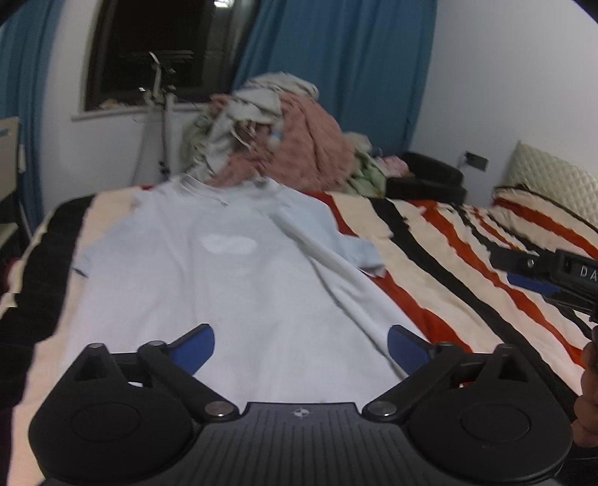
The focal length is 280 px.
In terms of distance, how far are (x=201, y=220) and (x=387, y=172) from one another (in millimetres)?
1231

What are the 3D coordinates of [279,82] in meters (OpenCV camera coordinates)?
(-0.126, -0.898, 1.215)

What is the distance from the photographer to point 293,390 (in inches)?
10.04

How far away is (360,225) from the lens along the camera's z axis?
2.206 feet

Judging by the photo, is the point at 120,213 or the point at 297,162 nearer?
the point at 120,213

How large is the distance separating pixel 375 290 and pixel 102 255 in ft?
1.347

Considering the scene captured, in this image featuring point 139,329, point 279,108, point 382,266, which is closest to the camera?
point 139,329

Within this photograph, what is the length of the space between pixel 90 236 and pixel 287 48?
157.6cm

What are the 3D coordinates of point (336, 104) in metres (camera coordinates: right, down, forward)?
(0.218, -1.041, 1.662)

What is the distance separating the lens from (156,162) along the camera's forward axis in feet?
4.313

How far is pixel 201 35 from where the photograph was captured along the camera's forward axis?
123.6cm

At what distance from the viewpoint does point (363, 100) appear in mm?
1692

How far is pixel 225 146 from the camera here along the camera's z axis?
117.2cm

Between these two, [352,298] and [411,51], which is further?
[411,51]

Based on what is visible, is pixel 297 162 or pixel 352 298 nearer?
pixel 352 298

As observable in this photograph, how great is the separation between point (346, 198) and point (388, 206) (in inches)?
5.37

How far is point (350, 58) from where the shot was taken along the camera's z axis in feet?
4.861

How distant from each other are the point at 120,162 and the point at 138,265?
4.617 ft

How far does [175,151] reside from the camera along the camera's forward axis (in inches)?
53.36

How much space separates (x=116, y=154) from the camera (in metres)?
1.284

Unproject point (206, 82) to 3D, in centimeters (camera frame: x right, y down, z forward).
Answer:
(-62.0, -112.0, 143.1)

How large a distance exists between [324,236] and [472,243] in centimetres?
51.9

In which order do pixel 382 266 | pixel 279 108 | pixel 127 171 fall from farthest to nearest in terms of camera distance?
pixel 127 171
pixel 279 108
pixel 382 266
